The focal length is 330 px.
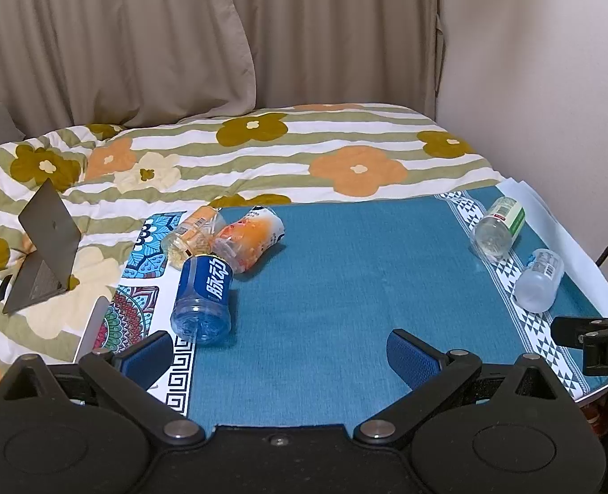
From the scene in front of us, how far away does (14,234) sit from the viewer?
0.72 meters

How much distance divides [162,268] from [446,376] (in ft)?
1.38

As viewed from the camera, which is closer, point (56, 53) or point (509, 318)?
point (509, 318)

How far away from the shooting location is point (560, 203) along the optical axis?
0.81 meters

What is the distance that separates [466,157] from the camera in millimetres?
955

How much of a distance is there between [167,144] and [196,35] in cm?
49.2

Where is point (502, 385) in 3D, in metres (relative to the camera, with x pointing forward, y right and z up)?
(0.072, 0.054, -0.037)

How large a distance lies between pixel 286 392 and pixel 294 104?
1402mm

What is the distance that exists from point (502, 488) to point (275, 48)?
153.7cm

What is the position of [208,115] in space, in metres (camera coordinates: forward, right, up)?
(1.306, -0.400, 0.566)

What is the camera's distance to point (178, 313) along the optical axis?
310 millimetres

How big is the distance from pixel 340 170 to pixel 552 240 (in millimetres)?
639

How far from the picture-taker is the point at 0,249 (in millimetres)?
665

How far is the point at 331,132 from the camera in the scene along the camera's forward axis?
1108 millimetres

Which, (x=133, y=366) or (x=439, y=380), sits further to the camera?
(x=133, y=366)

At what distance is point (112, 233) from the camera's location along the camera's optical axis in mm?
784

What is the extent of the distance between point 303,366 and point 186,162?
90.0 cm

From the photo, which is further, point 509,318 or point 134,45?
point 134,45

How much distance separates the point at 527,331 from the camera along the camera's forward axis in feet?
1.11

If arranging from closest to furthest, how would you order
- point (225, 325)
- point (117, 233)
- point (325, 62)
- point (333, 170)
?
point (225, 325) < point (117, 233) < point (333, 170) < point (325, 62)

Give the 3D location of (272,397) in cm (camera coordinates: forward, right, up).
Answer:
(30.0, -2.9, -14.6)

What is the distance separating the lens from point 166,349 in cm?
12.5

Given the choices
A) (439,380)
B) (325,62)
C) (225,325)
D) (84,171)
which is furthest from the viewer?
(325,62)
